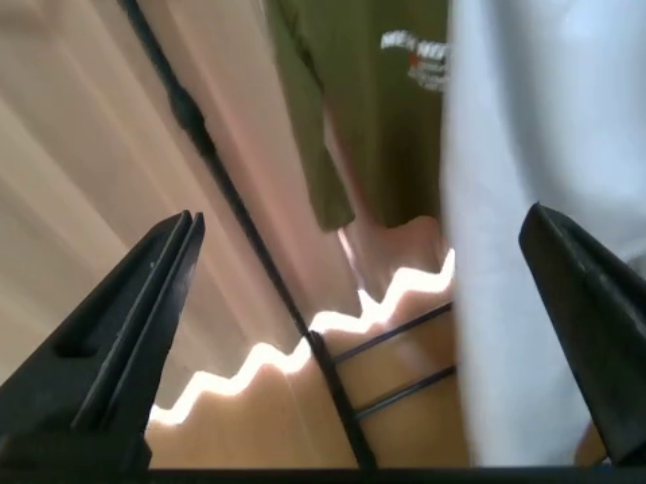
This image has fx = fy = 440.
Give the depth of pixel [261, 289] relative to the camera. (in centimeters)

104.0 centimetres.

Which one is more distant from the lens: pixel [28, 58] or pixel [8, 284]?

Pixel [8, 284].

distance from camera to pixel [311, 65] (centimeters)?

66.3 centimetres.

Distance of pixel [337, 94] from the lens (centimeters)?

67.8 centimetres.

